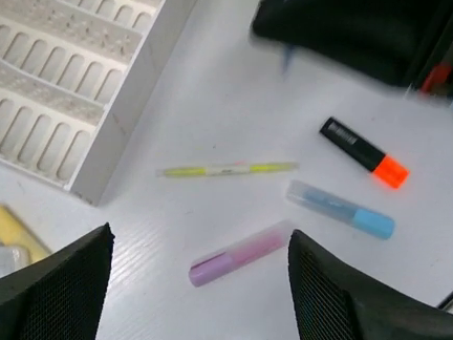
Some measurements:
If the gripper swept sideways toward the blue highlighter at (340, 209), which of its sides, left or right, would the gripper reach first, as seen from the camera?
Left.
If the image were mistakenly rotated 180 degrees, which side of centre would the blue highlighter at (340, 209) land on, left or right?
Left.
